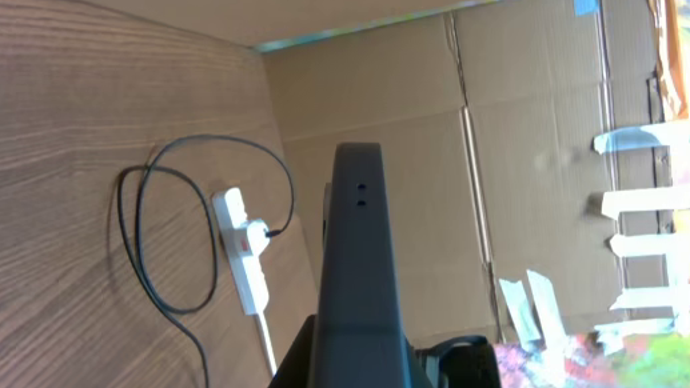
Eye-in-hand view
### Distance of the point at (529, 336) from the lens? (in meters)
1.091 m

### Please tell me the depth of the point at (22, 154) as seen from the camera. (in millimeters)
370 mm

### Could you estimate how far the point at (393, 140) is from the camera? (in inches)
40.1 in

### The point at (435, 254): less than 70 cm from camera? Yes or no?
No

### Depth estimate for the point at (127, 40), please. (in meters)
0.535 m

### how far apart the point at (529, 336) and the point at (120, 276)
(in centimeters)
98.4 cm

